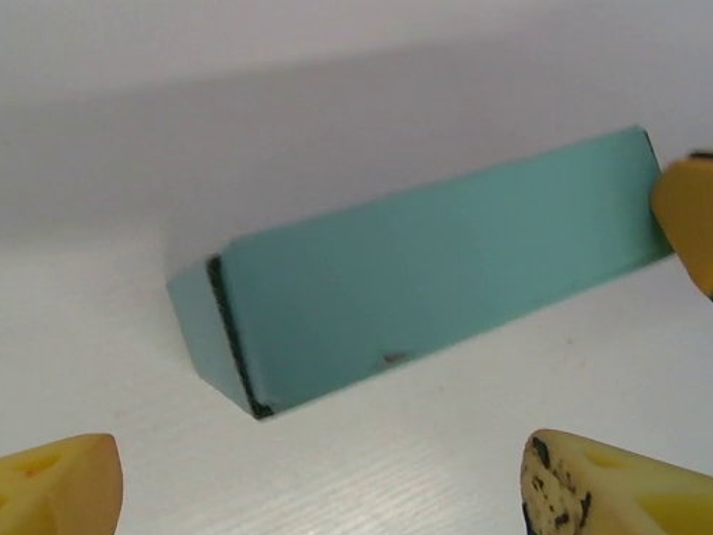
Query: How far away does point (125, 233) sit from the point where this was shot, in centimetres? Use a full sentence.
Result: The depth of point (125, 233) is 21.5 cm.
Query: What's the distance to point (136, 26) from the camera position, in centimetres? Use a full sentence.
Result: Along the camera's viewing axis, point (136, 26) is 22.1 cm out.
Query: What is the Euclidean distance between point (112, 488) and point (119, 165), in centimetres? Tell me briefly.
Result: Straight-line distance, point (112, 488) to point (119, 165): 15.6 cm.
